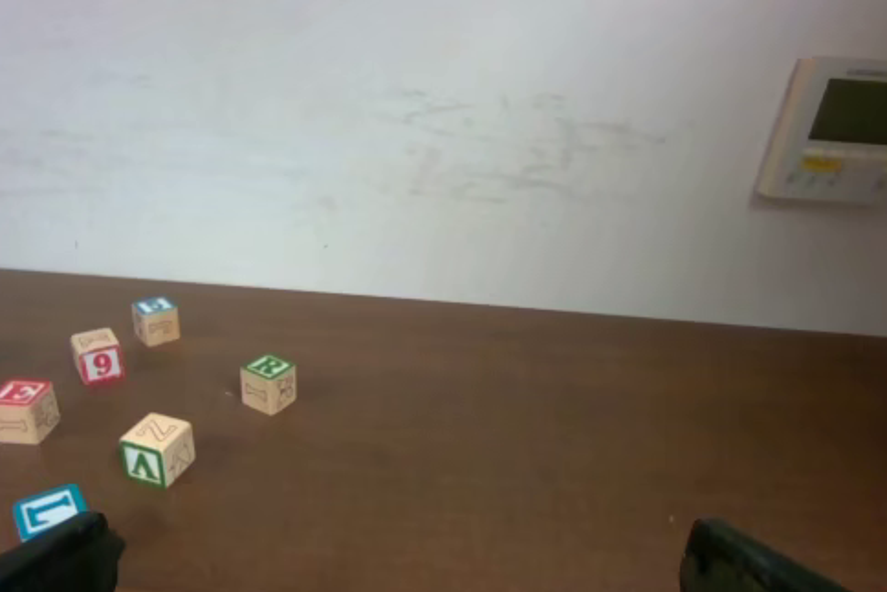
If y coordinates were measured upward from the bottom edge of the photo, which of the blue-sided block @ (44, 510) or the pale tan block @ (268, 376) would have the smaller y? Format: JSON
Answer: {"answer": "the blue-sided block"}
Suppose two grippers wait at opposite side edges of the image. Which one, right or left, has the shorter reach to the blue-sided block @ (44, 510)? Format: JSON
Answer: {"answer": "left"}
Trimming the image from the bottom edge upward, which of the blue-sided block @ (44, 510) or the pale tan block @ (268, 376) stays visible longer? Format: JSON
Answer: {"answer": "the pale tan block"}
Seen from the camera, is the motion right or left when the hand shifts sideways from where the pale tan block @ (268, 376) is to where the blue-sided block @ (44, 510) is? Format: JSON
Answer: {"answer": "left"}
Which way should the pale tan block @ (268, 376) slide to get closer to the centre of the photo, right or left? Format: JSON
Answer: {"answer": "right"}
